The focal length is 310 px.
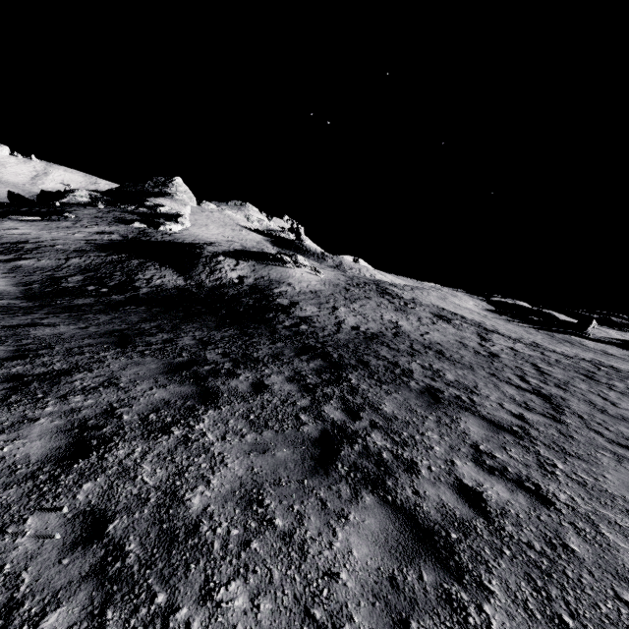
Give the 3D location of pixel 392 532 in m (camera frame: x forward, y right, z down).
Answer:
(3.19, 0.79, 2.21)

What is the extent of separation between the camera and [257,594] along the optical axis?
93.0 inches

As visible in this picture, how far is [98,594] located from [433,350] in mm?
13057

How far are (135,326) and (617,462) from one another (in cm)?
1285

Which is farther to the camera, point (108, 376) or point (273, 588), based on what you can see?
point (108, 376)

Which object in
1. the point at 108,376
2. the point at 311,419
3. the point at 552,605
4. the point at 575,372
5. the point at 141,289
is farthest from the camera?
the point at 141,289

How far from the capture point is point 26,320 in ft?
32.0

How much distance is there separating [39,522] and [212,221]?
67948 mm

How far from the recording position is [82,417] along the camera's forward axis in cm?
441

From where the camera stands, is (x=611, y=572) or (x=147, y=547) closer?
(x=147, y=547)

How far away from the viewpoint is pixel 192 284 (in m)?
23.5

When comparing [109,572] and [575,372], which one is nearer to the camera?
[109,572]

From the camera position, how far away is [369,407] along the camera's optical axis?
6.31 meters

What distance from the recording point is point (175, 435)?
4.30 metres

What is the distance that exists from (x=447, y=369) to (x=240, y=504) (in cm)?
900

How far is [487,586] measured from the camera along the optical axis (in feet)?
9.09

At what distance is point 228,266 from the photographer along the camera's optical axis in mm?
28547

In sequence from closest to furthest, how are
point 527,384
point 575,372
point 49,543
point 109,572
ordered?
1. point 109,572
2. point 49,543
3. point 527,384
4. point 575,372

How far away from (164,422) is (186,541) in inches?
85.0

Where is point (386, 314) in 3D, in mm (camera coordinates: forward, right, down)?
(22281, 5118, -35)

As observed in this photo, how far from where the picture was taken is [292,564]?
2.65m

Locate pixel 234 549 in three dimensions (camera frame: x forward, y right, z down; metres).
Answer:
(2.70, -0.69, 2.02)

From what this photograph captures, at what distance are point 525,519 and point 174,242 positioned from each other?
147 ft
